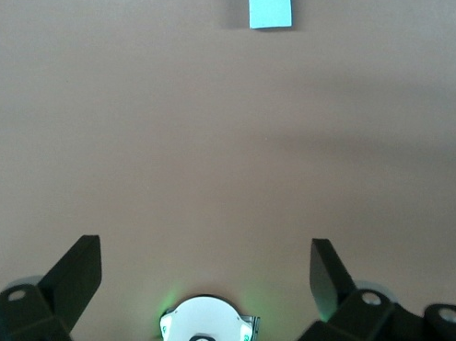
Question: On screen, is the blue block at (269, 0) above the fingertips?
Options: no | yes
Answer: yes

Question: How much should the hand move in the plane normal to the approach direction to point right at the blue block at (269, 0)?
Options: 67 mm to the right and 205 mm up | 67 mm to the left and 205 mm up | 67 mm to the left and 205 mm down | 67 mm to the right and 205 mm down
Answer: 67 mm to the right and 205 mm up

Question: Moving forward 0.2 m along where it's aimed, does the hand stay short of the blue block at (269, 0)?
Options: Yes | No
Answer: Yes

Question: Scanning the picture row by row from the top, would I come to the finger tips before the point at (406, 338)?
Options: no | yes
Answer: yes

